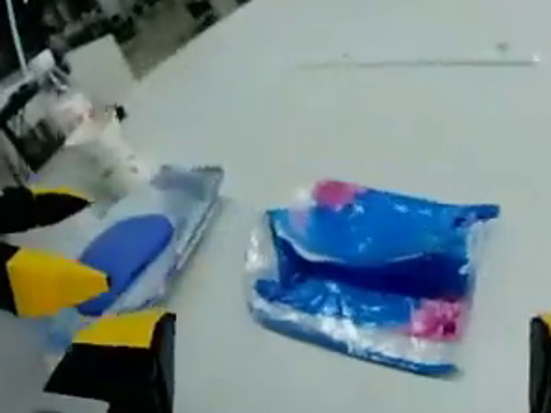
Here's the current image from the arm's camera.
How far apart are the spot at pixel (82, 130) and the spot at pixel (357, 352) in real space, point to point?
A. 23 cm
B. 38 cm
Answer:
B
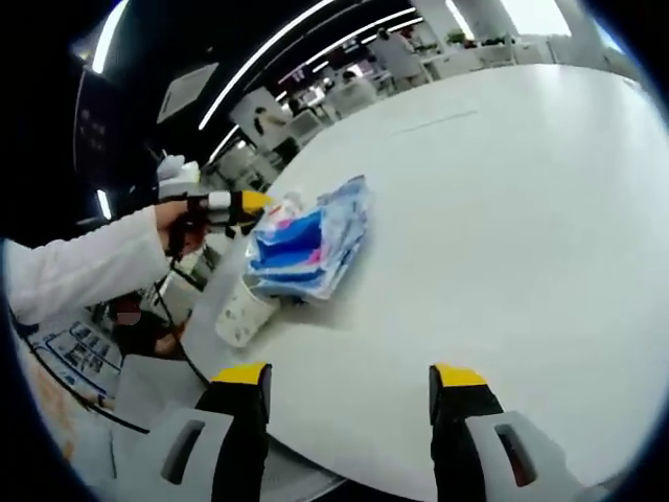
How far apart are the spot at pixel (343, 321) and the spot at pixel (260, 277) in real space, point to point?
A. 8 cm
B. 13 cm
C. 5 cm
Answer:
B
